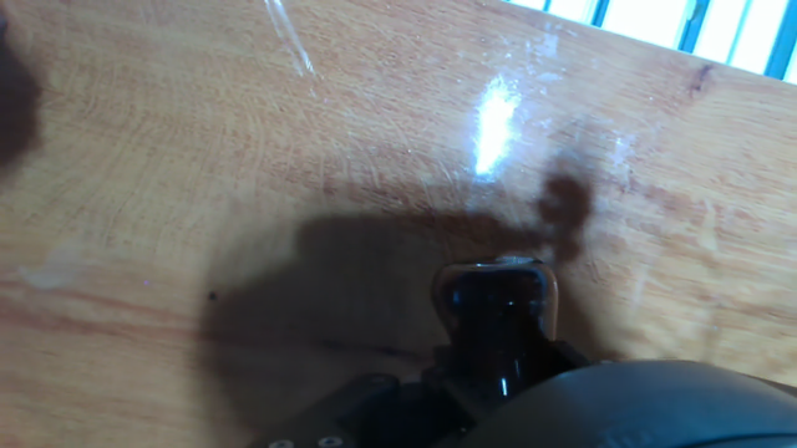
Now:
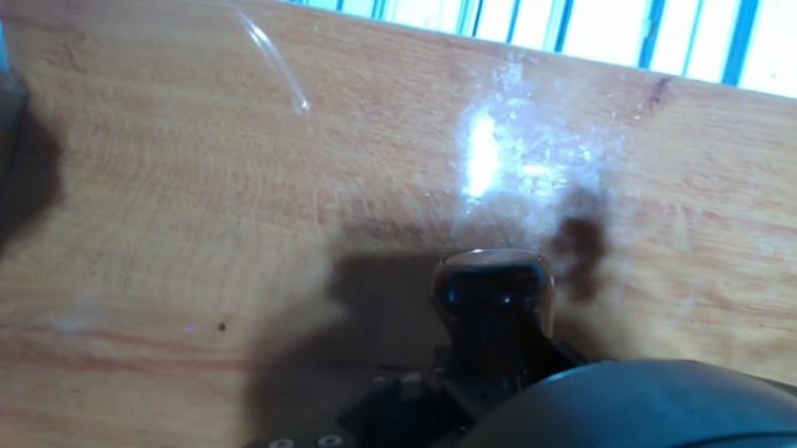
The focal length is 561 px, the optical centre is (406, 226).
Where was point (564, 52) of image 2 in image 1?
[605, 27]
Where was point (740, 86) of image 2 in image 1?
[786, 80]
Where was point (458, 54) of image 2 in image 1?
[490, 18]
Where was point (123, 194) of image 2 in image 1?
[110, 145]
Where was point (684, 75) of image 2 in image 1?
[728, 63]
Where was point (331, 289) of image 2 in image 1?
[332, 264]
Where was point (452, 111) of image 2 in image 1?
[478, 81]
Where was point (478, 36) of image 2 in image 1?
[513, 2]
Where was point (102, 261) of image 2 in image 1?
[83, 217]
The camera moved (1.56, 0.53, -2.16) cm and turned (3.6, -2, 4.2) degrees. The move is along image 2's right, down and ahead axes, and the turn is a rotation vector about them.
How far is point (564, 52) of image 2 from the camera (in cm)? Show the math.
Same point in image 1: (605, 27)
Lens distortion: small
With the camera's turn undone = (605, 27) rotated by (-3.6, 2, -4.2) degrees = (609, 49)
Disparity in x = 609 - 564 = 45 px
Pixels from centre = 609 - 406 = 203 px
Depth = (focal length * move right - pixels from centre * move ahead) / disparity = (561 * 1.56 - 203 * (-2.16)) / 45 = (875.16 - (-438.48)) / 45 = 1313.64 / 45 = 29.2 cm
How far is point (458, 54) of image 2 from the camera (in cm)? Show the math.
Same point in image 1: (490, 18)
Lens distortion: small
With the camera's turn undone = (490, 18) rotated by (-3.6, 2, -4.2) degrees = (494, 50)
Disparity in x = 494 - 458 = 36 px
Pixels from centre = 494 - 406 = 88 px
Depth = (focal length * move right - pixels from centre * move ahead) / disparity = (561 * 1.56 - 88 * (-2.16)) / 36 = (875.16 - (-190.08)) / 36 = 1065.24 / 36 = 29.6 cm
